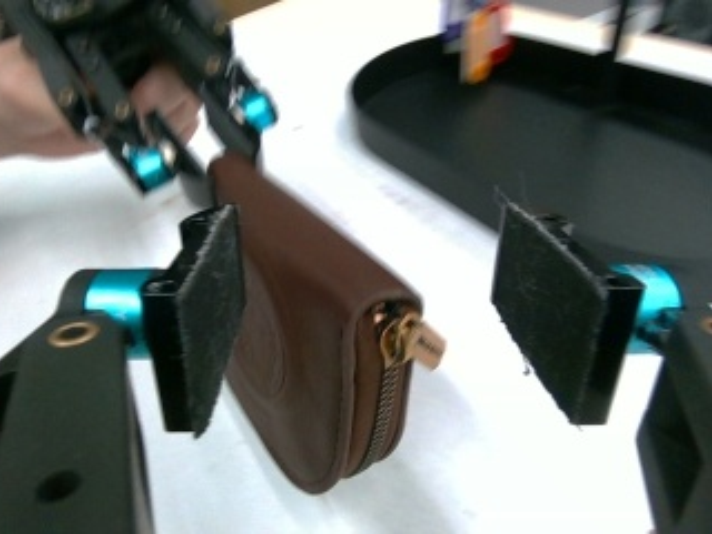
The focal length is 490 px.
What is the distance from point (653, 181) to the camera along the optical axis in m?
0.279

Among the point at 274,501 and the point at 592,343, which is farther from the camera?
the point at 274,501

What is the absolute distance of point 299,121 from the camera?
391 millimetres

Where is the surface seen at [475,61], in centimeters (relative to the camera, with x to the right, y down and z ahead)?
(8.7, -15.1, 35.8)

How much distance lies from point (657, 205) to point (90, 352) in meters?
0.283

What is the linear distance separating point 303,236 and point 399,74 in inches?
11.84

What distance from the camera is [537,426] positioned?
19.1cm

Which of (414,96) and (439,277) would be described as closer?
(439,277)

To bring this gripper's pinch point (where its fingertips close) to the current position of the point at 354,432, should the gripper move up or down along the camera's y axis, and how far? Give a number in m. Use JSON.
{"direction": "down", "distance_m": 0.043}

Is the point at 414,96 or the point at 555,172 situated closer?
the point at 555,172

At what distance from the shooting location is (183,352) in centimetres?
7.6

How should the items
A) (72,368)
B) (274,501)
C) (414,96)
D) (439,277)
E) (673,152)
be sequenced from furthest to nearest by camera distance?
(414,96) → (673,152) → (439,277) → (274,501) → (72,368)

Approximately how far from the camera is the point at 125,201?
34.7 centimetres

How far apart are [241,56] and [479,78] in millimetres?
279

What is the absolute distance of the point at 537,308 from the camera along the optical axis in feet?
0.308

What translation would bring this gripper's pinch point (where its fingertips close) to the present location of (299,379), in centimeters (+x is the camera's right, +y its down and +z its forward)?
(-2.1, 2.9, 3.8)

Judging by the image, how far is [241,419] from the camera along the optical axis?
0.209m

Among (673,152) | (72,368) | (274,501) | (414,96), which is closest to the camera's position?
(72,368)

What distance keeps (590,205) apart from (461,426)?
15.1cm

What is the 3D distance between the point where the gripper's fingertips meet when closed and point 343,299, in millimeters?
16

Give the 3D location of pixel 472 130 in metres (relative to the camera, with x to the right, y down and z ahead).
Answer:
(0.081, -0.096, 0.344)

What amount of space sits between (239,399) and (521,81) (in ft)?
1.046

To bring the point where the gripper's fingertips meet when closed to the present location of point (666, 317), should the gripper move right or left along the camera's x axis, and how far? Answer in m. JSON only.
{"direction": "right", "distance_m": 0.046}

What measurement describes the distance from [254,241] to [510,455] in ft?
0.405

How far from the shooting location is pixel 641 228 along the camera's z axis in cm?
25.4

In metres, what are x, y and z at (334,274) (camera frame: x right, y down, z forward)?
(-0.006, 0.002, 0.132)

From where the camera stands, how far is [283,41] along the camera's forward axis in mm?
529
